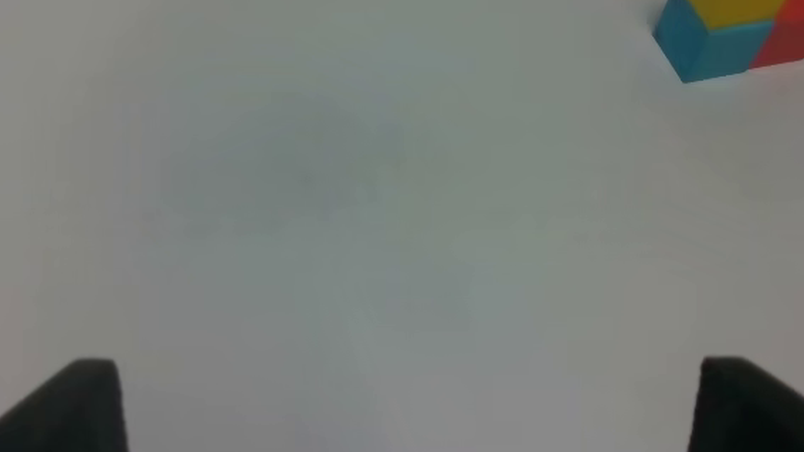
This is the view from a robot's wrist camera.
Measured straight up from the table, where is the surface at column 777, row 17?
Its height is 3.4 centimetres.

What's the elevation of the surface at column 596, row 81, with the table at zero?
Its height is 0.0 centimetres.

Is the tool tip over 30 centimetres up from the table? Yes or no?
No.

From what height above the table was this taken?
The camera is at 33.3 centimetres.

